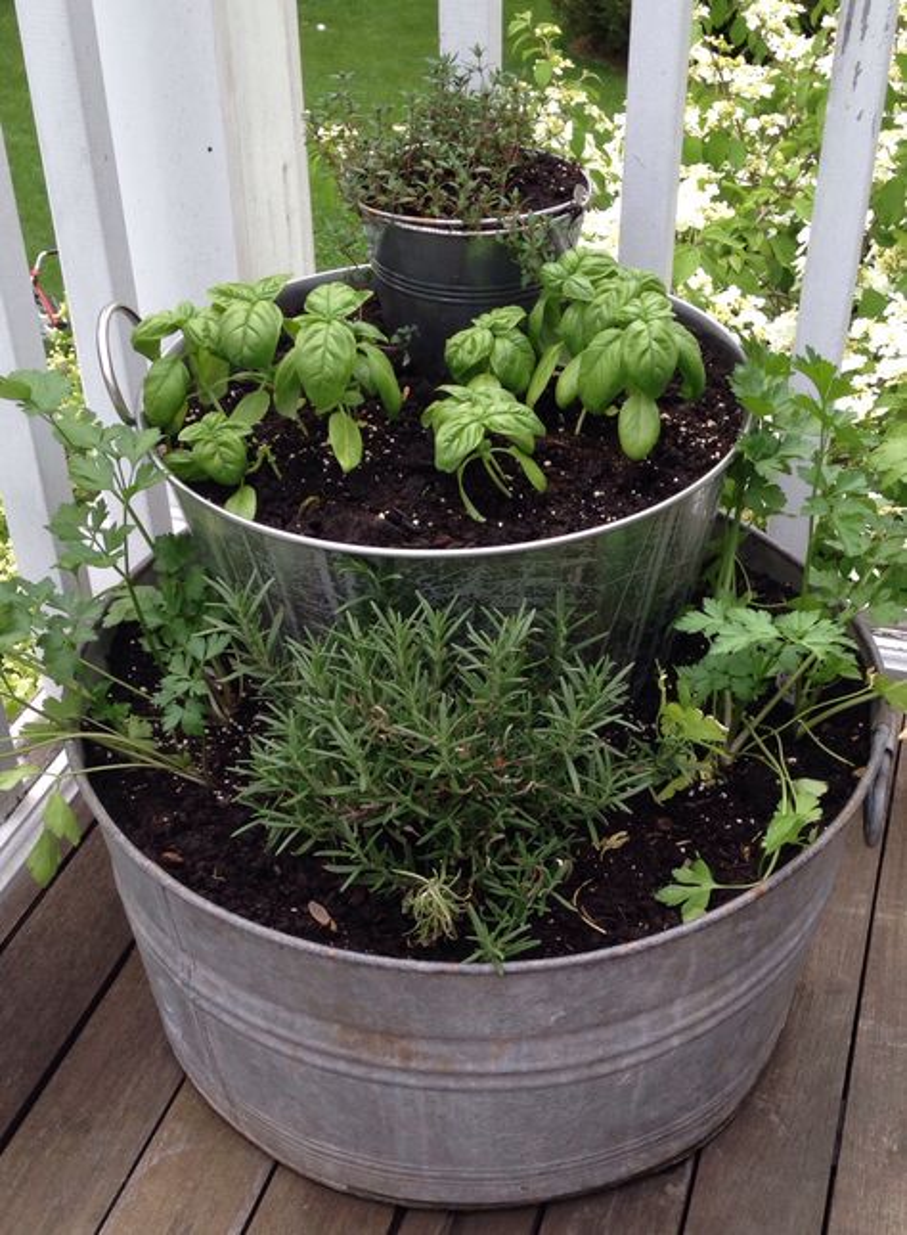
Work out how far the large galvanized metal tub at (479,1036) is from the camera's viewpoint. Reply in plain English. That's 1.5 m.
I'm wondering how far the large galvanized metal tub at (479,1036) is from the weathered wood plank at (626,1207). Reply in plain English. I get 0.3 m.
Work out how far the weathered wood plank at (626,1207) is from the camera's viewpoint. Reply in plain English. I'd estimate 1.7 m.
What's the depth to pixel (326,134)? Reply in plain English. 1.7 m or so.
Estimate the camera's range to pixel (540,590). Reply in plain English. Pixel (540,590) sits about 1.5 m away.
Distance from pixel (326,134) to pixel (240,600)? Reply in plain English. Somewhere around 0.4 m.
